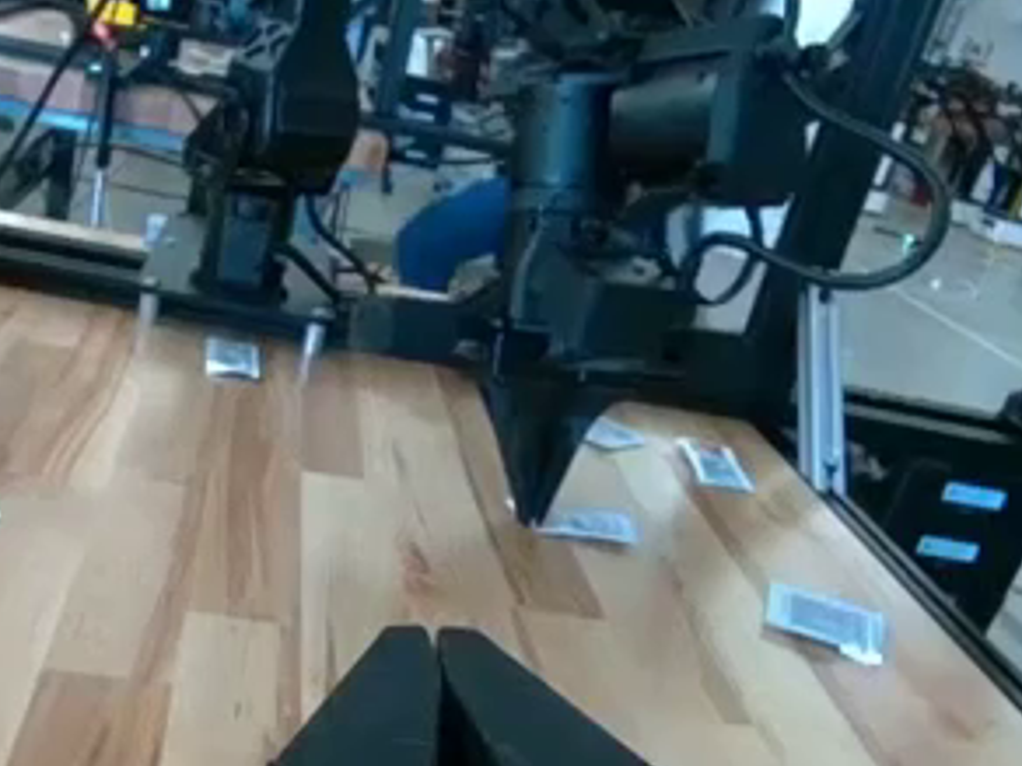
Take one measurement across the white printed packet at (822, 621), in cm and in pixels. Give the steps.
True span: about 5.6 cm
Endpoints: (769, 602), (884, 644)
Span in pixels = sqrt((884 - 769)^2 + (644 - 602)^2) = 122 px
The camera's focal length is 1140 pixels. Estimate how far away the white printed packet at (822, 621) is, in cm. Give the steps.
Depth = focal length * true span / span in pixels = 1140 * 5.6 / 122 = 52.3 cm
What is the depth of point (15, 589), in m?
0.428
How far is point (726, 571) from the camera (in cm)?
57.1
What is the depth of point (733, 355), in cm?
79.7
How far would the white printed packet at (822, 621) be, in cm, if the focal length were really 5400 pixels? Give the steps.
Depth = focal length * true span / span in pixels = 5400 * 5.6 / 122 = 247.9 cm
